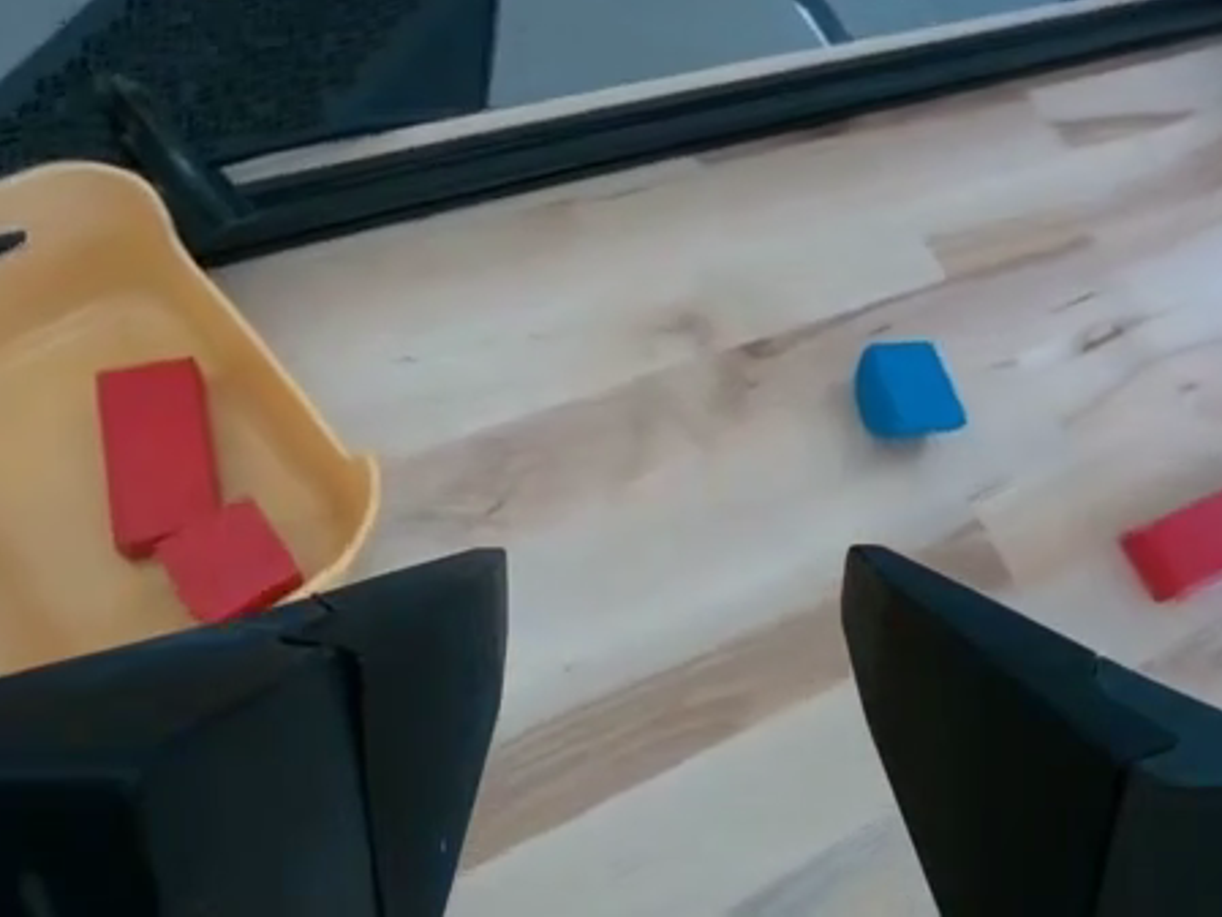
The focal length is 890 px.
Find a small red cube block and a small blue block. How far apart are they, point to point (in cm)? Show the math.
Small red cube block: at (227, 561), depth ≈ 25.5 cm
Small blue block: at (904, 395), depth ≈ 33.9 cm
Difference across the image ≈ 23.2 cm
Depth difference = 33.9 - 25.5 = 8.4 cm
Total distance = √(difference across the image² + depth difference²) = √(23.2² + 8.4²) = 24.7 cm
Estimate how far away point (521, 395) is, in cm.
32.8
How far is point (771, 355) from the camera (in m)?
0.358
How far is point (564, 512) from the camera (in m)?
0.312
